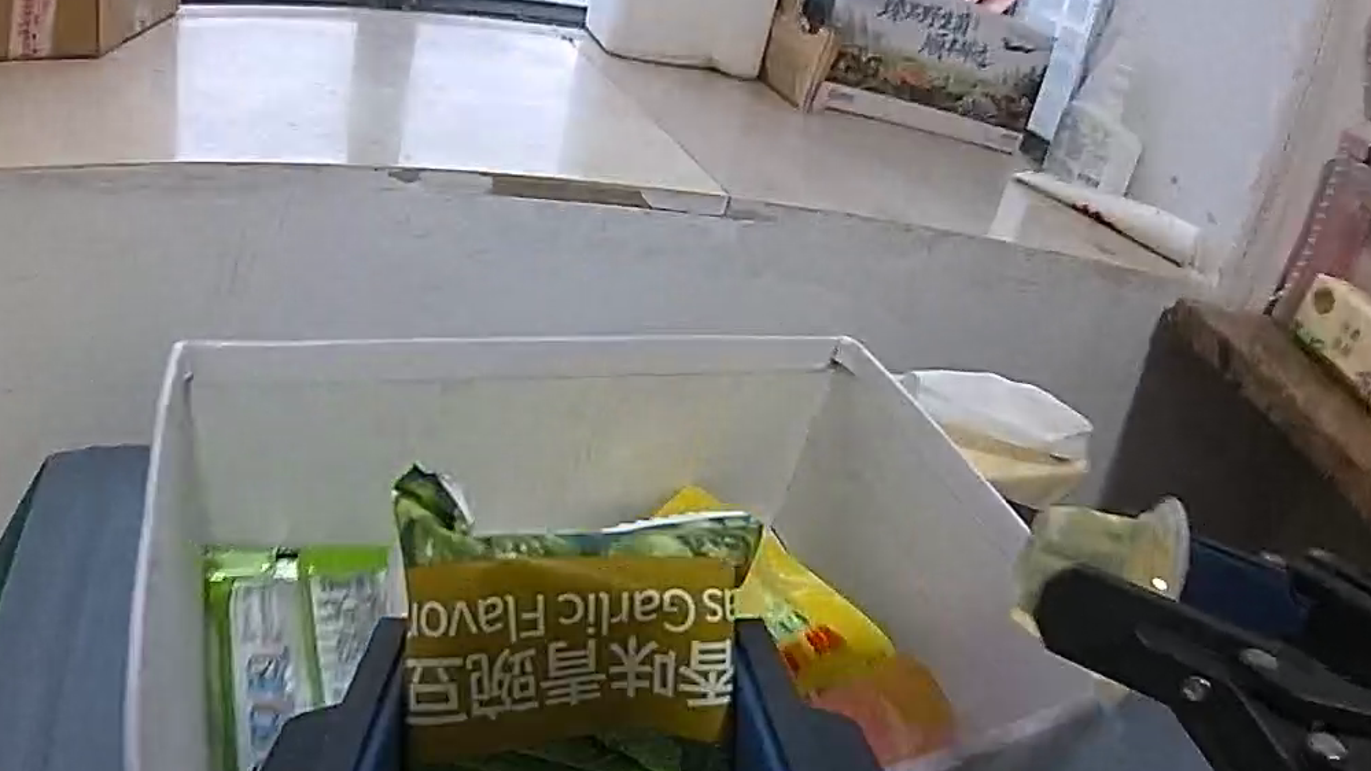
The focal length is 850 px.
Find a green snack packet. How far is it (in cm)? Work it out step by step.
Location: (570, 663)
Edge pixels: (406, 672), (732, 681)
Size in the image = sqrt((732 - 406)^2 + (681 - 672)^2) = 326 px
Actual size: about 4.4 cm
Depth = focal length * actual size / size in the image = 850 * 4.4 / 326 = 11.5 cm
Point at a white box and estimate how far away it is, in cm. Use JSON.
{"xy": [561, 434], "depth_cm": 34.8}
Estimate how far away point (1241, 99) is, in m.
0.569
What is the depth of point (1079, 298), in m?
0.585
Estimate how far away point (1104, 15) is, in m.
0.717
